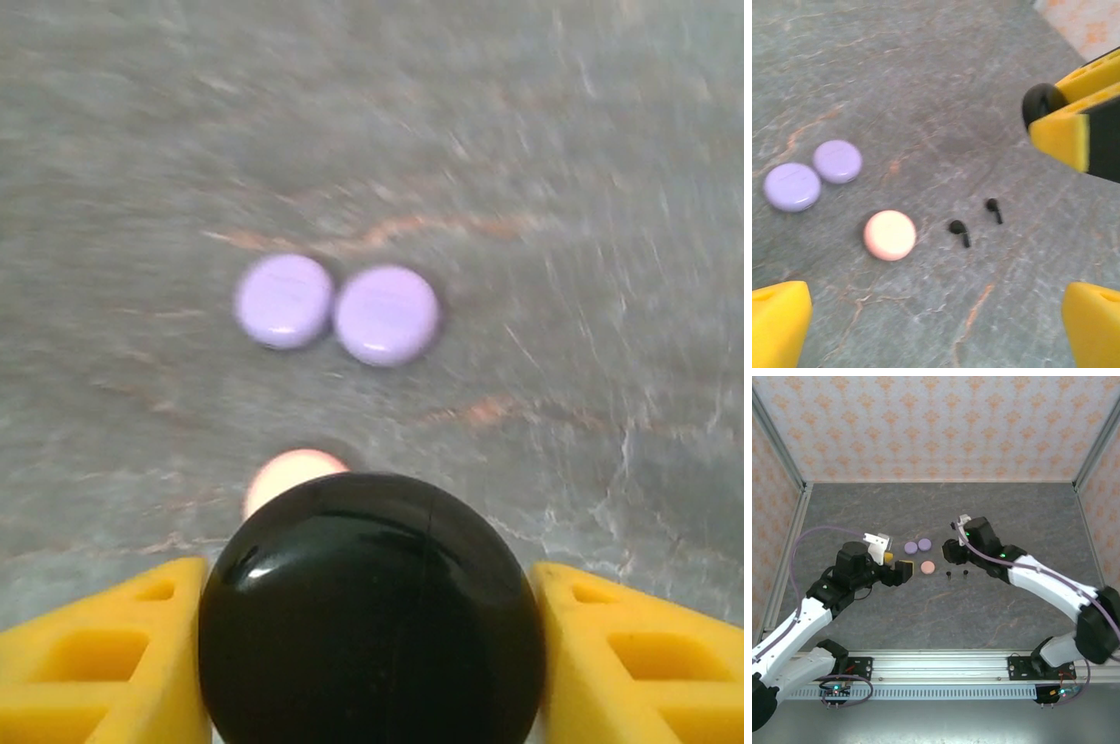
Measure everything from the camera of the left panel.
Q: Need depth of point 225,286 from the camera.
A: 32.7 centimetres
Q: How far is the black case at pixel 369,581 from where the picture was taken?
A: 7.8 centimetres
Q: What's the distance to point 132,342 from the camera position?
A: 32.5 centimetres
